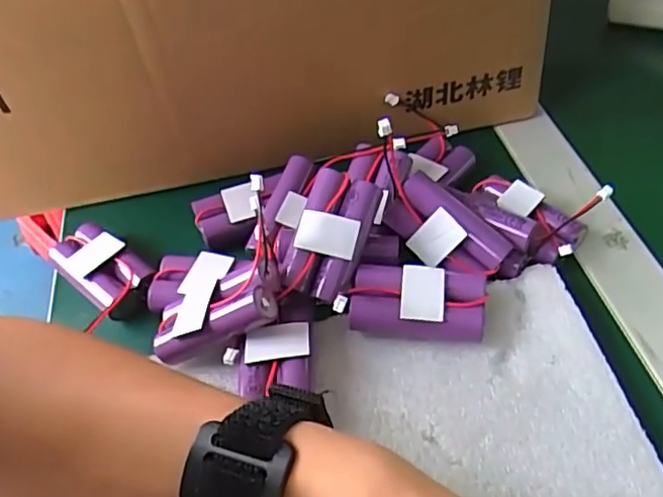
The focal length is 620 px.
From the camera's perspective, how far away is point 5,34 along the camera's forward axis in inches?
12.38

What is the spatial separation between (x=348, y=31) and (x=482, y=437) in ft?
0.78

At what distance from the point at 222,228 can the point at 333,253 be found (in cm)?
9.8

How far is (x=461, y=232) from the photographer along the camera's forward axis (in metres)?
0.32

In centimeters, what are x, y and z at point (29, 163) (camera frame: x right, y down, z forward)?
(-18.0, -5.1, 37.7)

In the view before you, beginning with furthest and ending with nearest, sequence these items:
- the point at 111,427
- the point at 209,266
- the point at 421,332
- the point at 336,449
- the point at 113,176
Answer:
the point at 113,176 → the point at 209,266 → the point at 421,332 → the point at 111,427 → the point at 336,449

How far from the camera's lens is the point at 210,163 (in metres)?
0.41

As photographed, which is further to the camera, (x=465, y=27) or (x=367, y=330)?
(x=465, y=27)

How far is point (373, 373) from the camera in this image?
0.30m

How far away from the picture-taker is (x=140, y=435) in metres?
0.23

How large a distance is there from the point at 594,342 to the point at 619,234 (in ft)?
0.30

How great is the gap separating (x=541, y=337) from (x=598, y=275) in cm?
7.3

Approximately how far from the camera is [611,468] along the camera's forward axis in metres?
0.26

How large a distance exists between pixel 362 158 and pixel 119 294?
157 mm

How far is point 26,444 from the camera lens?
0.24 metres

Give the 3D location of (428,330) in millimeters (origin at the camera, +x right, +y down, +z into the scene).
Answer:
(47, 40, 298)

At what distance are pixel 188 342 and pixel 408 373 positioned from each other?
0.351ft

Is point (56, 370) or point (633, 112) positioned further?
point (633, 112)

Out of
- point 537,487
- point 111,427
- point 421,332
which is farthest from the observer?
point 421,332

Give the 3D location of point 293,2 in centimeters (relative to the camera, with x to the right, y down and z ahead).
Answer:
(-2.0, -13.0, 32.7)

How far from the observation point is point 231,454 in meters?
0.20

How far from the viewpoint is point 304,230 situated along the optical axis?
309mm
